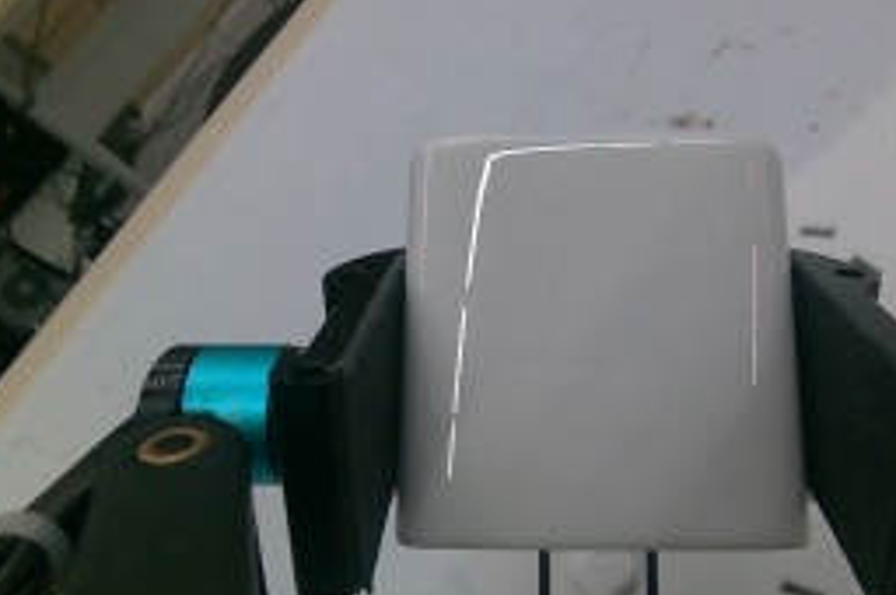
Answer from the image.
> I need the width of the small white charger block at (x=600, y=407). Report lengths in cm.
4.1 cm
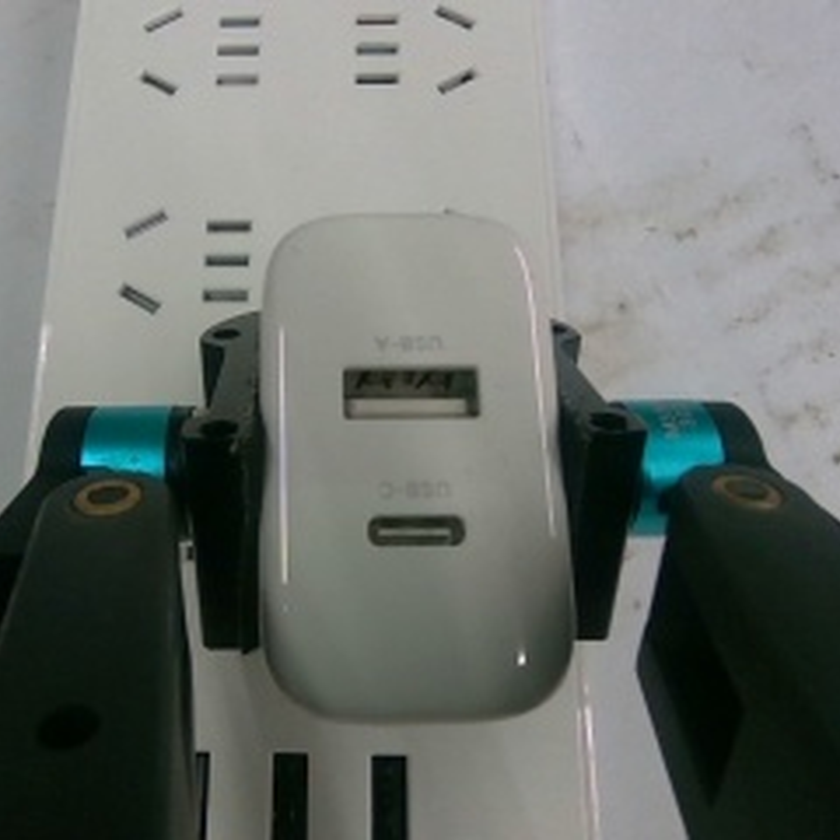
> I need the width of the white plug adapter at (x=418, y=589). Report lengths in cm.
3.3 cm
